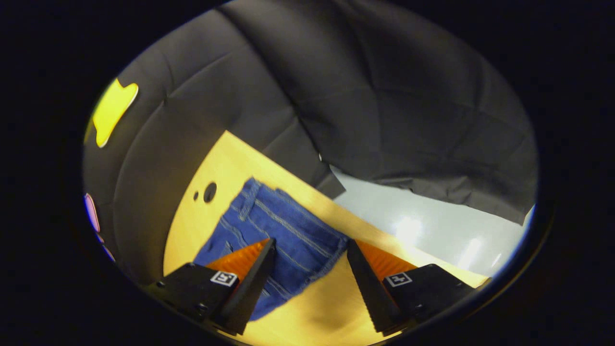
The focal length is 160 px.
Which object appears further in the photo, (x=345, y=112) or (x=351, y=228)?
(x=345, y=112)

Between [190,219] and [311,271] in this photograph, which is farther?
[190,219]

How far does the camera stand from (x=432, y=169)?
0.41 metres

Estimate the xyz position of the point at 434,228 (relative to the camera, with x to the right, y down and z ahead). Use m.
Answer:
(0.859, 0.405, 0.727)

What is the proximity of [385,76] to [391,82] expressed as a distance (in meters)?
0.02

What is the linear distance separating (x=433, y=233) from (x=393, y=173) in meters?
0.68

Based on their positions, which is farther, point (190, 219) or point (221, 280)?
point (190, 219)

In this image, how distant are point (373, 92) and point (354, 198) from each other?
2.835ft

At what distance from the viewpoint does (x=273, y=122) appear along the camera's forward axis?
481 millimetres

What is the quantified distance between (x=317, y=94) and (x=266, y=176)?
0.32 m

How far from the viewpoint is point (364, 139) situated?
1.629 ft

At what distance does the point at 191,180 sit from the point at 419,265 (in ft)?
1.78

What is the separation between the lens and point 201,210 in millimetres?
281

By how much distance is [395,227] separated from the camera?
2.839 feet

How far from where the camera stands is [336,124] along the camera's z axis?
1.597 feet

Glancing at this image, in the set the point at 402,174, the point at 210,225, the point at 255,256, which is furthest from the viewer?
the point at 402,174

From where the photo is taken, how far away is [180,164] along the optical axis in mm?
319

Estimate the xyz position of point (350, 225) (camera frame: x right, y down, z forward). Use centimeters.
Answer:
(4.8, 6.3, 16.3)

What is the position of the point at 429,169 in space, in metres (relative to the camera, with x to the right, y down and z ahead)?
(0.436, -0.028, 0.428)

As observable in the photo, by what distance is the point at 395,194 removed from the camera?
0.93 meters

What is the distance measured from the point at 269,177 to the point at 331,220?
0.13 meters

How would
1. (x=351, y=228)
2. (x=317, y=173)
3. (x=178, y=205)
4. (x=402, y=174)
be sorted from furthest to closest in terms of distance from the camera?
(x=317, y=173)
(x=402, y=174)
(x=178, y=205)
(x=351, y=228)

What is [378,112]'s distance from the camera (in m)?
0.36
